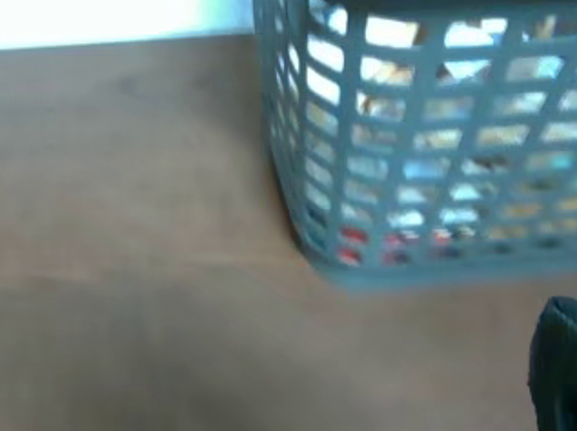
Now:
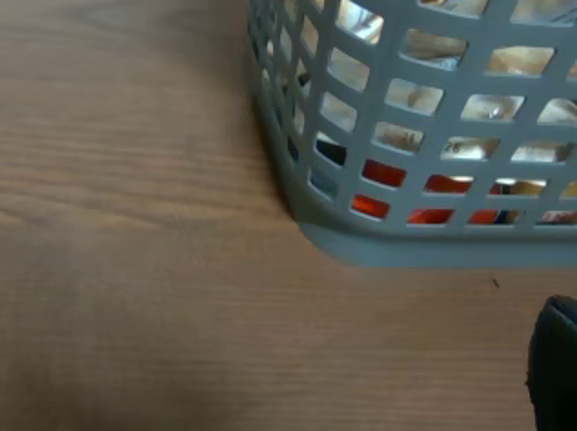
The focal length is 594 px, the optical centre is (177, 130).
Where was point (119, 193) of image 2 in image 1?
[171, 247]
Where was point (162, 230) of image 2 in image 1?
[205, 274]
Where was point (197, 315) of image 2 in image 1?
[234, 339]
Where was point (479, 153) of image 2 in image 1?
[419, 217]
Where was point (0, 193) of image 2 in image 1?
[86, 256]
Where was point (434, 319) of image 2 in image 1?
[407, 328]
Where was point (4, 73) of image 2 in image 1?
[73, 151]
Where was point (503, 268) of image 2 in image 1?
[464, 283]
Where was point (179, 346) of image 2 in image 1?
[222, 362]
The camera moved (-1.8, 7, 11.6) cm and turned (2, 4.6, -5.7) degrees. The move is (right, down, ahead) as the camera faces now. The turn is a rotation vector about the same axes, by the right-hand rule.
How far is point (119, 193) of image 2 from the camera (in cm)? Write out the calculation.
Match in image 1: (171, 247)
Lens distortion: small
With the camera's turn undone = (171, 247) rotated by (-2, -4.6, 5.7) degrees = (110, 266)
Disparity in y = 266 - 193 = 73 px
Pixels from centre = 266 - 130 = 136 px
Depth = (focal length · move down - pixels from centre · move ahead) / disparity = (594 · 7 - 136 · 11.6) / 73 = (4158 - 1577.6) / 73 = 2580.4 / 73 = 35.3 cm
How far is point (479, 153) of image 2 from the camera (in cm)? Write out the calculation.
Match in image 1: (419, 217)
Lens distortion: small
With the camera's turn undone = (419, 217) rotated by (-2, -4.6, 5.7) degrees = (356, 256)
Disparity in x = 356 - 479 = -123 px
Pixels from centre = 356 - 177 = 179 px
Depth = (focal length · move right - pixels from centre · move ahead) / disparity = (594 · (-1.8) - 179 · 11.6) / (-123) = (-1069.2 - 2076.4) / (-123) = -3145.6 / (-123) = 25.6 cm
